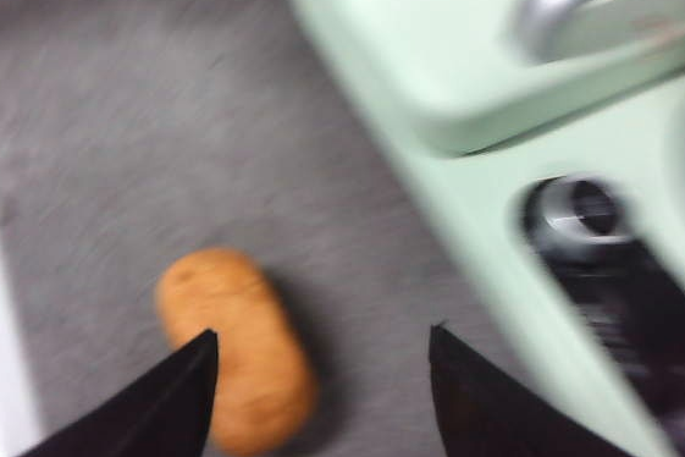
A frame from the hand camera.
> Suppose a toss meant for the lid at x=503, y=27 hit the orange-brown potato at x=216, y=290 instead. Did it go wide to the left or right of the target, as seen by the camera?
Left.
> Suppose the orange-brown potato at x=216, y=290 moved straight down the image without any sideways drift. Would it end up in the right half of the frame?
No.
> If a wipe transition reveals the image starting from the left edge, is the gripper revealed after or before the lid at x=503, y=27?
Before.
